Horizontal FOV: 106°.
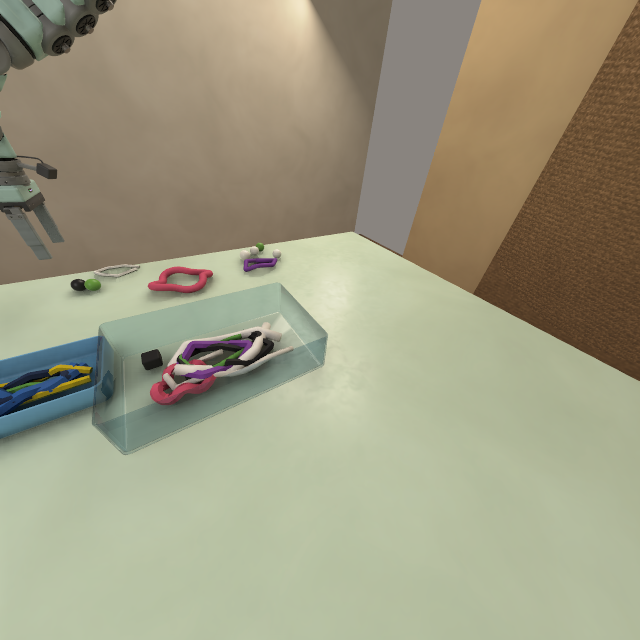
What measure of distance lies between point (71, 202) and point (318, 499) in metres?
2.229

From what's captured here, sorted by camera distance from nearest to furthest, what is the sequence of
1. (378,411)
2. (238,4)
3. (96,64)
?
(378,411)
(96,64)
(238,4)

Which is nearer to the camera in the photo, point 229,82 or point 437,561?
point 437,561

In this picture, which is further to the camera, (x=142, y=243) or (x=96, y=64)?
(x=142, y=243)

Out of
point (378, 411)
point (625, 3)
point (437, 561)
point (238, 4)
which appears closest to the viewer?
point (437, 561)

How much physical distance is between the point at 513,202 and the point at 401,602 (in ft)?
5.364

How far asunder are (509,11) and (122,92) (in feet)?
6.659

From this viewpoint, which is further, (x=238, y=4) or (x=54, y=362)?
(x=238, y=4)

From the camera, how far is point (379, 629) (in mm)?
262

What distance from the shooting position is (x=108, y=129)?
57.01 inches

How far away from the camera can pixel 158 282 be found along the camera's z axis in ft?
2.353

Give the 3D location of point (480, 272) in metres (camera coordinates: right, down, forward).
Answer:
(0.994, -0.294, 1.481)

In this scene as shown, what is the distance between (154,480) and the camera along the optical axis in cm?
35.2

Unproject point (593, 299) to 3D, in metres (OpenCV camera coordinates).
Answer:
(1.173, -0.088, 1.026)

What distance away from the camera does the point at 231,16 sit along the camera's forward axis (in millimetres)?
1461

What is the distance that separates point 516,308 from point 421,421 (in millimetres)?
1207

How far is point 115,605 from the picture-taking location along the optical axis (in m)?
0.261

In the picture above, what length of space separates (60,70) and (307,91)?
1494 mm

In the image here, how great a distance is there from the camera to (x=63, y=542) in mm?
295

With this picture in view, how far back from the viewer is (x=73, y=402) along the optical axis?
1.329 feet

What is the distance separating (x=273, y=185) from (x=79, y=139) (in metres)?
1.249

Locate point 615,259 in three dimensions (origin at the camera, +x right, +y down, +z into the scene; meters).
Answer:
(1.166, -0.239, 0.944)

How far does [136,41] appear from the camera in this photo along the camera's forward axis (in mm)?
1326
